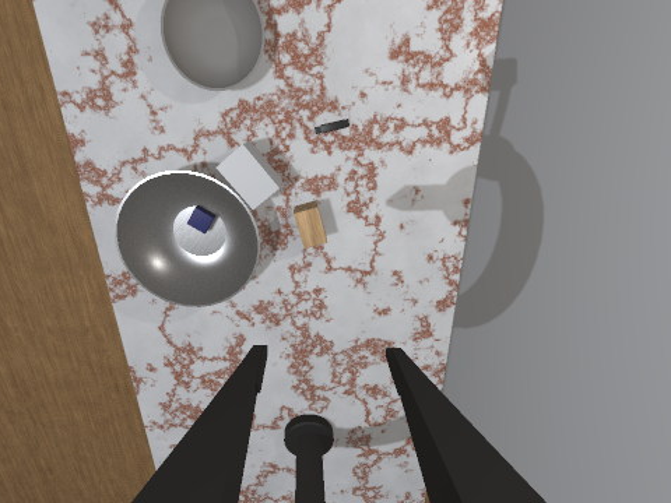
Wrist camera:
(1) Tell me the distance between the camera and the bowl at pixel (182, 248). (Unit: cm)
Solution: 45.7 cm
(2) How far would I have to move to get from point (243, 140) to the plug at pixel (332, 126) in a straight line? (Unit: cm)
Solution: 11.5 cm
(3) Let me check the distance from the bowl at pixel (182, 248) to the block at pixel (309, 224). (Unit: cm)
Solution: 19.3 cm
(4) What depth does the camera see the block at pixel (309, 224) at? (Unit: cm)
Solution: 42.4 cm
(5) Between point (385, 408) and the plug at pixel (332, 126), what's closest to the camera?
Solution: The plug at pixel (332, 126)
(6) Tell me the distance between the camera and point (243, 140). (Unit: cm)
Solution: 41.9 cm
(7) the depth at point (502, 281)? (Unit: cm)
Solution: 79.3 cm
